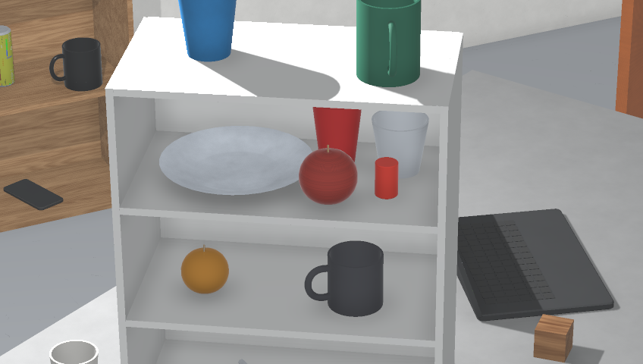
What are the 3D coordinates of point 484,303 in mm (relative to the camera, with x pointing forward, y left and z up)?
(3366, -256, -191)

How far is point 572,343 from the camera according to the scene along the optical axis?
3266mm

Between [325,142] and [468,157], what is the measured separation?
2.950 feet

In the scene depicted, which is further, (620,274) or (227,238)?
(620,274)

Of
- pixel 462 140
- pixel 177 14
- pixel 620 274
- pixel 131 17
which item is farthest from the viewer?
pixel 177 14

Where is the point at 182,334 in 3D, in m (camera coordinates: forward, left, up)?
(3.272, 0.212, -0.233)

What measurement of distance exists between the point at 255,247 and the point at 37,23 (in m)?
1.986

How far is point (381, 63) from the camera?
2.810 m

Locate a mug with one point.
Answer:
(388,42)

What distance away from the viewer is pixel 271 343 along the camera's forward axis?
10.686 ft

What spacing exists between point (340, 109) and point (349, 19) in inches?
106.84

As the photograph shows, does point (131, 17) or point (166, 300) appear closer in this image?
point (166, 300)

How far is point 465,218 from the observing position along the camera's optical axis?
142.51 inches

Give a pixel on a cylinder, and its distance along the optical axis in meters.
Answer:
(386,177), 2.907 meters

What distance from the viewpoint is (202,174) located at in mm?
2985

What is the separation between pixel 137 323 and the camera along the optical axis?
2.986 metres

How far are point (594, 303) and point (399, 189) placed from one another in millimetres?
555

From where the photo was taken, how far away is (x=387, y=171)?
9.522 ft

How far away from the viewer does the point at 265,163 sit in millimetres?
3013
